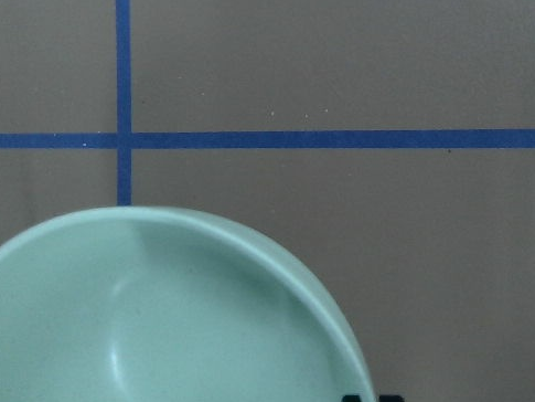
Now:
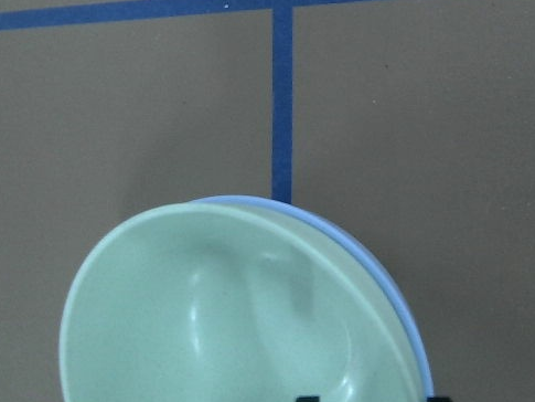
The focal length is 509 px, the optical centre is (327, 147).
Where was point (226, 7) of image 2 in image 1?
[84, 145]
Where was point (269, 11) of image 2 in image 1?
[115, 151]
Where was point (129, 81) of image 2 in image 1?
[14, 194]
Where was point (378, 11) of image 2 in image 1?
[189, 157]
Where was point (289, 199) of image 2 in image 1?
hidden
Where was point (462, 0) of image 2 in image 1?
[243, 154]
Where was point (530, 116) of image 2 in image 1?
[284, 236]
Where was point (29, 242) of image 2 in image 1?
out of view
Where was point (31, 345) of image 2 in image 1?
out of view
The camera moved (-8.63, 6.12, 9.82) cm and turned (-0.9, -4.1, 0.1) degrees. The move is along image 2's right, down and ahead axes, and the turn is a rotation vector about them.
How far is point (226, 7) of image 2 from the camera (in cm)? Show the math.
Same point in image 1: (84, 145)
Lens distortion: small
With the camera's turn undone = (84, 145) rotated by (0.9, 4.1, -0.1) degrees = (127, 138)
Disparity in y = 138 - 7 = 131 px
Pixels from centre = 138 - 147 = -9 px
Depth = (focal length * move down - pixels from centre * move ahead) / disparity = (509 * 6.12 - (-9) * 9.82) / 131 = (3115.08 - (-88.38)) / 131 = 3203.46 / 131 = 24.5 cm
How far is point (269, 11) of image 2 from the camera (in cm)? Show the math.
Same point in image 1: (115, 151)
Lens distortion: small
With the camera's turn undone = (115, 151) rotated by (0.9, 4.1, -0.1) degrees = (157, 143)
Disparity in y = 143 - 11 = 132 px
Pixels from centre = 143 - 147 = -4 px
Depth = (focal length * move down - pixels from centre * move ahead) / disparity = (509 * 6.12 - (-4) * 9.82) / 132 = (3115.08 - (-39.28)) / 132 = 3154.36 / 132 = 23.9 cm
